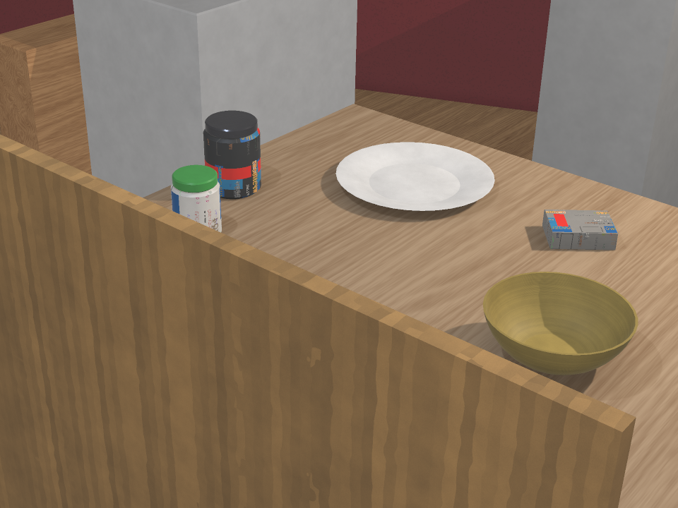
Roughly how far is the box near 579,229 from the jar near 234,152 in the actual scene? Answer in m. No need to be exact. ~0.5 metres
Roughly how far is the spot at pixel 218,78 from the bowl near 558,321 in the actual scene? Answer in m. No need to be exact. ~1.3 metres
Roughly how far is the spot at pixel 430,149 from the spot at pixel 647,259 in the actual scene? Answer in m. No need to be exact. ~0.4 metres
Roughly how far is the spot at pixel 81,10 from the spot at pixel 449,194 in the actual scene? Answer in m. No need to be exact. ~1.3 metres
Roughly how far is the spot at pixel 677,254 from the spot at pixel 197,238 in the actual scene? Answer in m. No need to be exact. ~0.9 metres
Which of the jar near 234,152 and the bowl near 558,321 is the camera farther from? the jar
Which one's further back, the box near 579,229 or the spot at pixel 81,10? the spot at pixel 81,10
distance from camera to the spot at pixel 218,78? Answer in m. No need to be exact. ~2.4 metres
